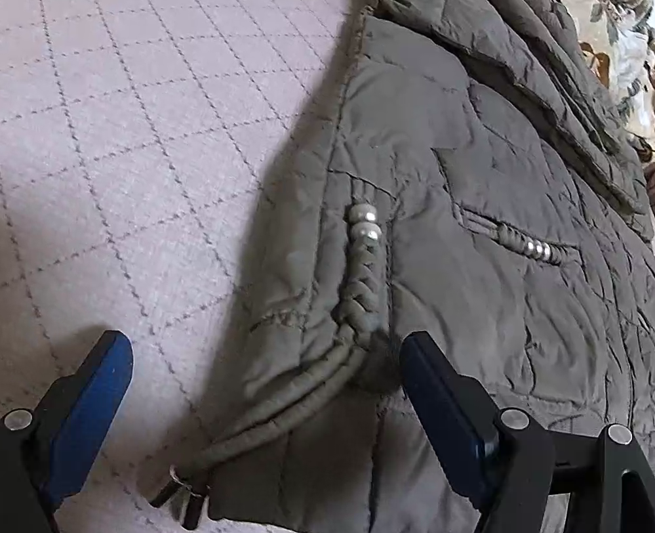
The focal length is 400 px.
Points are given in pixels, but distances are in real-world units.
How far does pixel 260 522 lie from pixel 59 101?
0.177 metres

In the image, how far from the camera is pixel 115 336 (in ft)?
0.323

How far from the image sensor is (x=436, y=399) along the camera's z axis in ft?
0.301

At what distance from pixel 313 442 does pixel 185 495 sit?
0.147 ft

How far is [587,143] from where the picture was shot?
1.119ft

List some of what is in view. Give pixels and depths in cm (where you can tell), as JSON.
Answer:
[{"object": "coat", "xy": [487, 209], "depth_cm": 20.4}, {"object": "bed", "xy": [21, 104], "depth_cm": 12.4}, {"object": "cords", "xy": [271, 429]}]

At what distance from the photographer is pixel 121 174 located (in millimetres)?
137

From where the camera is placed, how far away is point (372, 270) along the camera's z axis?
13.5 centimetres

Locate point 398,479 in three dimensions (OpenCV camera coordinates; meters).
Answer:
(0.024, 0.065, 0.111)

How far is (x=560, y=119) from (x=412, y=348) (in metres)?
0.336

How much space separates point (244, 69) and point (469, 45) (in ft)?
0.672

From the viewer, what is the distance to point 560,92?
331mm

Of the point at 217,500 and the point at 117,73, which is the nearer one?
the point at 217,500

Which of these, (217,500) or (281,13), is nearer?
(217,500)

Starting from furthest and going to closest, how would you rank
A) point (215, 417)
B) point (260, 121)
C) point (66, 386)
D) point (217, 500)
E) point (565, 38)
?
point (565, 38)
point (260, 121)
point (215, 417)
point (217, 500)
point (66, 386)

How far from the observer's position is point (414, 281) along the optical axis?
0.144 metres

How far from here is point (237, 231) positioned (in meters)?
0.153

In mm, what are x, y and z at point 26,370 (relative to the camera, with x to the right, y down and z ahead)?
(-91, 35, 97)
